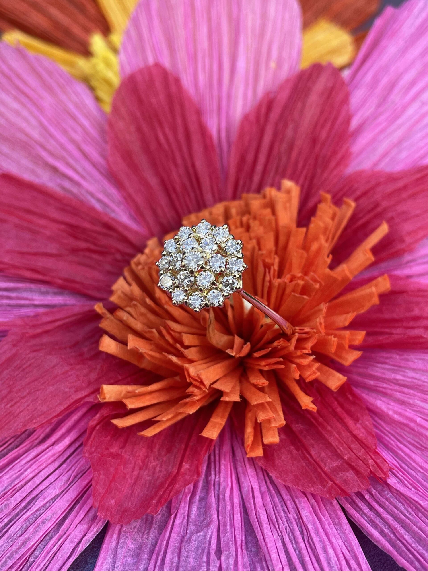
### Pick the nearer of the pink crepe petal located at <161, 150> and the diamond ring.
the diamond ring

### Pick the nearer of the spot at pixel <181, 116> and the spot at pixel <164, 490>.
the spot at pixel <164, 490>

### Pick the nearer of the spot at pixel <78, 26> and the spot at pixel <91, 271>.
the spot at pixel <91, 271>

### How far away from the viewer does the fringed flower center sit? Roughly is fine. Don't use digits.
one hundred forty millimetres

